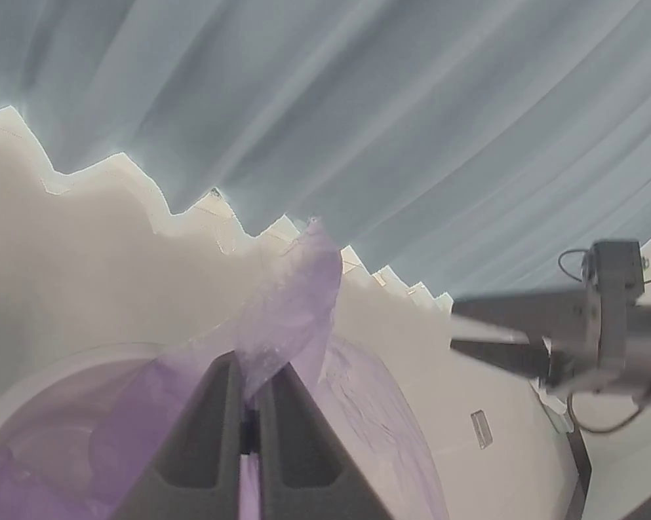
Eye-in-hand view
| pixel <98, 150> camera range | 0.420 meters. |
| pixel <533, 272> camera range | 1.362 meters. |
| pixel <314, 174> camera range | 0.552 meters. |
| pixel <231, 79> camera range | 0.396 meters. |
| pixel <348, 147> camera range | 0.516 meters. |
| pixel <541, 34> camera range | 0.480 meters. |
